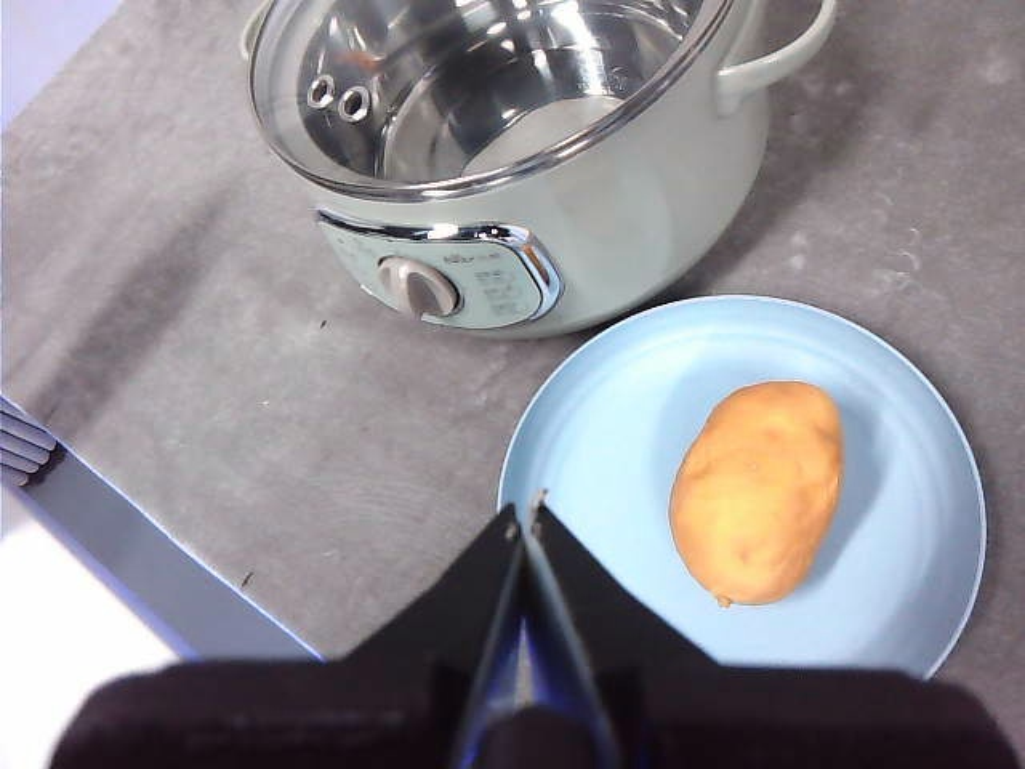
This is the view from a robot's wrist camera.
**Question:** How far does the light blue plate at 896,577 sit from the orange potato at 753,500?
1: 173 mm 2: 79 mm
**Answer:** 2

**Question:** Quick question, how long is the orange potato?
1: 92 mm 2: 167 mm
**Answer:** 1

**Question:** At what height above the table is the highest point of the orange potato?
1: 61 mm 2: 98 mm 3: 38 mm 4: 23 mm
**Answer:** 1

